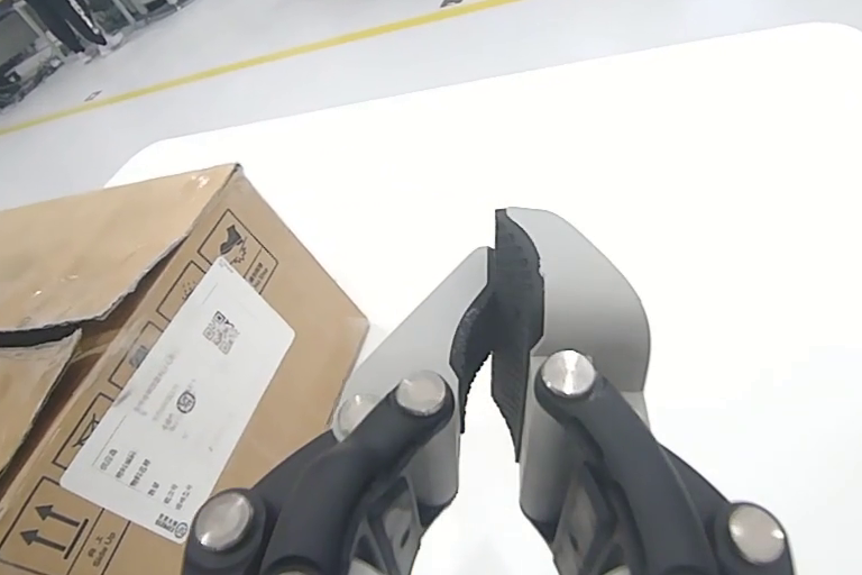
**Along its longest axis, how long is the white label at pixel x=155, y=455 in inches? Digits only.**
5.0

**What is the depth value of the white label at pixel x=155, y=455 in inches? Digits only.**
10.0

